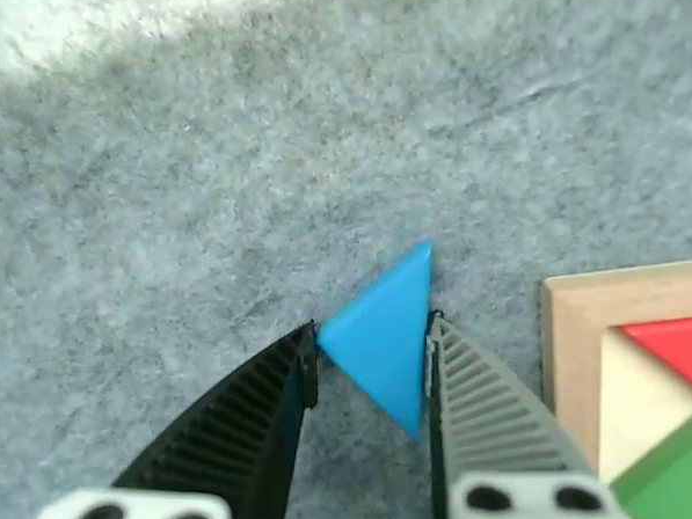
- depth from camera for the wooden tray located at (x=573, y=345)
Give it in centimetres.
- ~11 centimeters
- depth from camera for the blue triangle located at (x=384, y=345)
Give it in centimetres.
- ~12 centimeters
- depth from camera for pixel (x=560, y=453)
Give it in centimetres.
- ~8 centimeters
- depth from camera for the carpet located at (x=212, y=159)
Give it in centimetres.
- ~11 centimeters
- depth from camera for pixel (x=12, y=301)
Give it in centimetres.
- ~12 centimeters
- depth from camera for pixel (x=130, y=198)
Give it in centimetres.
- ~12 centimeters
- Next: pixel (x=511, y=417) or pixel (x=560, y=517), which is closer to the camera?
- Pixel (x=560, y=517)
